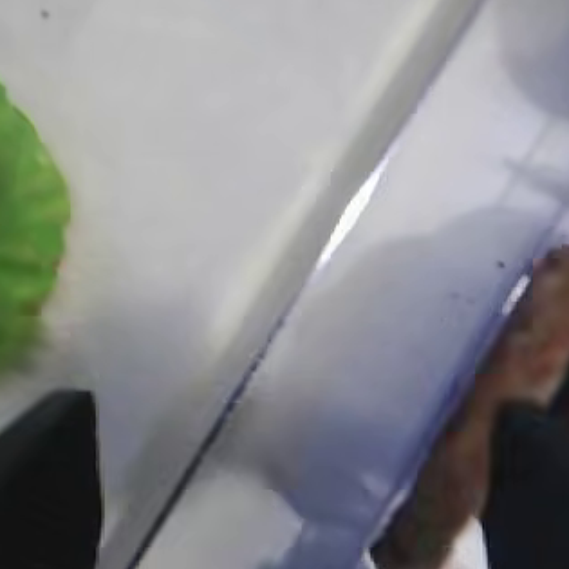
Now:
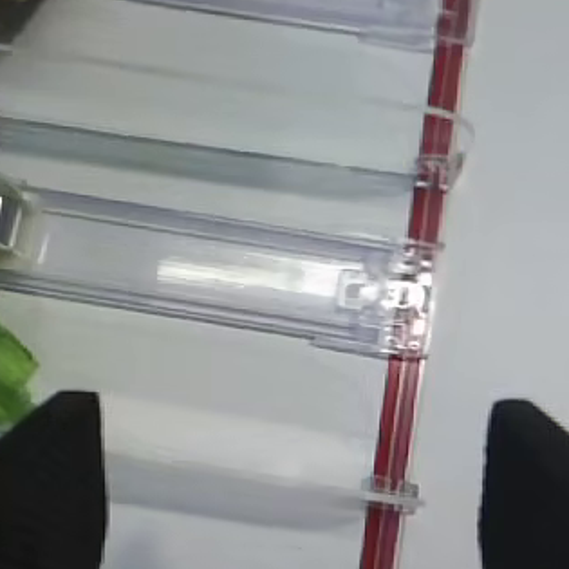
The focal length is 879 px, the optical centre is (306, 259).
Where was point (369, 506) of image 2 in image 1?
out of view
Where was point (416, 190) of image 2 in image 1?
out of view
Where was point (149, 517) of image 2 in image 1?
out of view
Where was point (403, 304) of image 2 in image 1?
out of view
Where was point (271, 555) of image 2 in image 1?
out of view
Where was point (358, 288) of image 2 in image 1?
out of view
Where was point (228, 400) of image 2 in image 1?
out of view
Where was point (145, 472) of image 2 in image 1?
out of view
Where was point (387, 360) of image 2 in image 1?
out of view
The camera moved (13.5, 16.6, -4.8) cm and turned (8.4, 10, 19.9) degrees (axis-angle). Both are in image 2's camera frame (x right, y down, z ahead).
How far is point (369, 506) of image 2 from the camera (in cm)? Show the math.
Match in image 1: out of view, so can't triangulate
Estimated depth ≈ 27.2 cm
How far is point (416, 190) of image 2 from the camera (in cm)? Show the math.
Match in image 1: out of view, so can't triangulate
Estimated depth ≈ 29.6 cm
